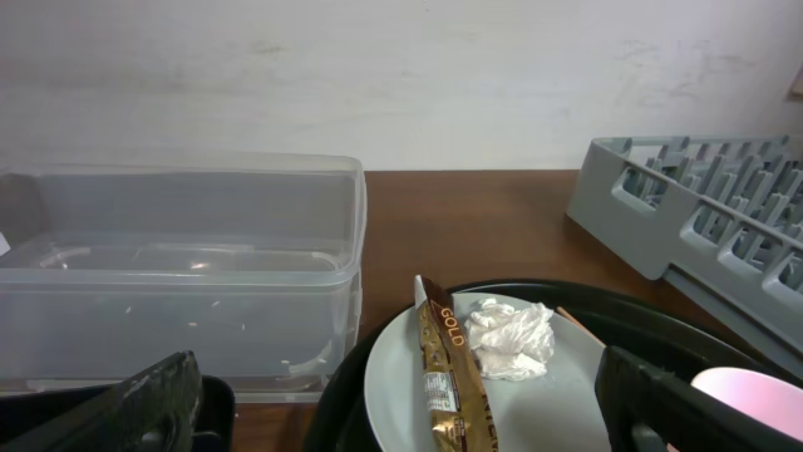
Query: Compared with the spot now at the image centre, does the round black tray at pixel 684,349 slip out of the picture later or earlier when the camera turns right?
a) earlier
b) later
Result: b
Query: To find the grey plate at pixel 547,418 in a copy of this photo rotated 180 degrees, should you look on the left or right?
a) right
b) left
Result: b
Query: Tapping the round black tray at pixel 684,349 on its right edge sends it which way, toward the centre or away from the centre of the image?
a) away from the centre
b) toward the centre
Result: b
